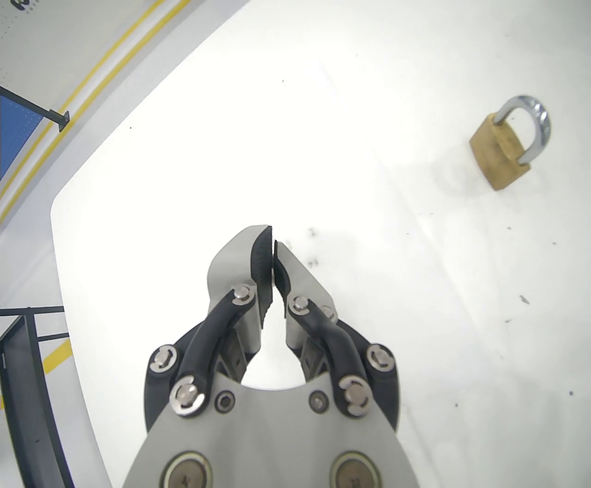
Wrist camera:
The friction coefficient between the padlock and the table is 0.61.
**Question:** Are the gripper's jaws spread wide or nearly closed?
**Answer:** Nearly closed

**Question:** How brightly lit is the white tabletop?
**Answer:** Very brightly lit

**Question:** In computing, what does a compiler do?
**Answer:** A compiler translates source code written in a programming language into another form, often machine code.

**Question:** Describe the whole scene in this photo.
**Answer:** A grey and black two-jawed gripper reaches over a white table with a few dark specks on it. A brass padlock with a silver shackle lies on the table to the right. Beyond the table's edge on the left are a floor with yellow lines and some dark metal framing.

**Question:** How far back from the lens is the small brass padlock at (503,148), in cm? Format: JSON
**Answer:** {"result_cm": 13.1}

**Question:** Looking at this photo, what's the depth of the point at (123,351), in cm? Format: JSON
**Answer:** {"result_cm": 26.0}

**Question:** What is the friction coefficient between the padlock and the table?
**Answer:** The friction coefficient between the padlock and the table is 0.61.

